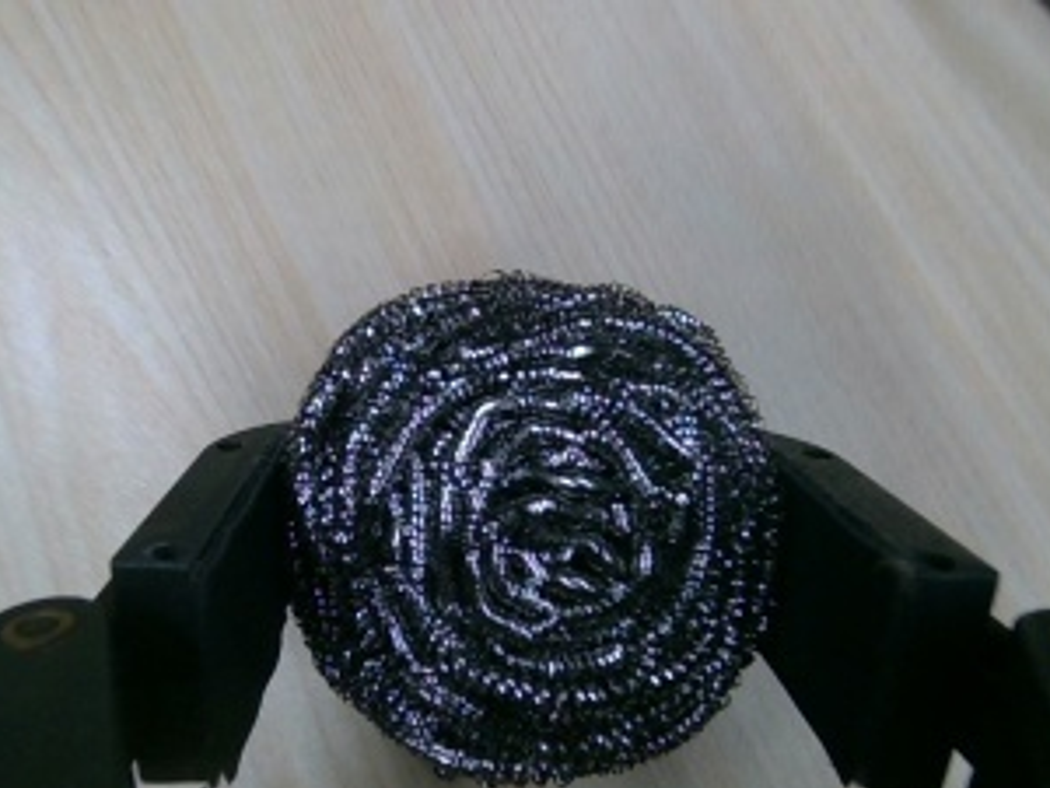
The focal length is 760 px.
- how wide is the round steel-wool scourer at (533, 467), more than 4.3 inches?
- No
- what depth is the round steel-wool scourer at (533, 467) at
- 7.8 centimeters
